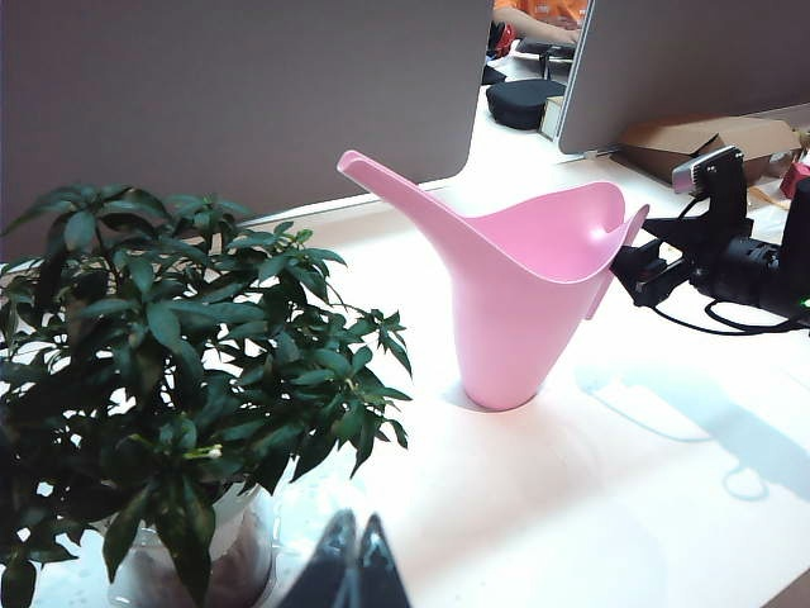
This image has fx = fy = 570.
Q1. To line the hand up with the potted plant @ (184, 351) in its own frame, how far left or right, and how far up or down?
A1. In the end effector's frame, pointing the fingers straight at the potted plant @ (184, 351) calls for a shift of 3.0 inches to the left and 1.4 inches down.

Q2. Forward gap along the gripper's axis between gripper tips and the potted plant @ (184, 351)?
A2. Along where the gripper points, the separation between its tips and the potted plant @ (184, 351) is 4.3 inches.

